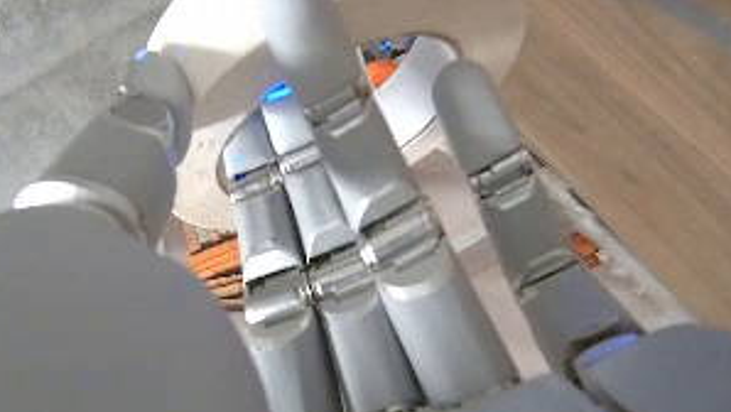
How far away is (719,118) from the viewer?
47.7 cm

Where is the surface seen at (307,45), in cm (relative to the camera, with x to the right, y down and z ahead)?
(-1.3, -2.9, 11.3)

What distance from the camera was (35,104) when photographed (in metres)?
0.86

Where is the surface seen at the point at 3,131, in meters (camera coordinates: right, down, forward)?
(-0.616, -0.119, 0.857)

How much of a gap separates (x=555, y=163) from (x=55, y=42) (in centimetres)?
74.5

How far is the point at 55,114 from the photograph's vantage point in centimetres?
88.2

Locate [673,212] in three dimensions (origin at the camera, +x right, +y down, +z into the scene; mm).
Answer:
(275, 10, 563)

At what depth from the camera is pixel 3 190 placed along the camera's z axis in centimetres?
91.3

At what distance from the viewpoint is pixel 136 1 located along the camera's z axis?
0.85 m

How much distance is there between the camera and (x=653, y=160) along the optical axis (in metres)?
0.56

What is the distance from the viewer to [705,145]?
500 mm

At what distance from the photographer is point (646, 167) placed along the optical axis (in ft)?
1.89

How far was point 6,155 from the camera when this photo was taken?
0.88 meters
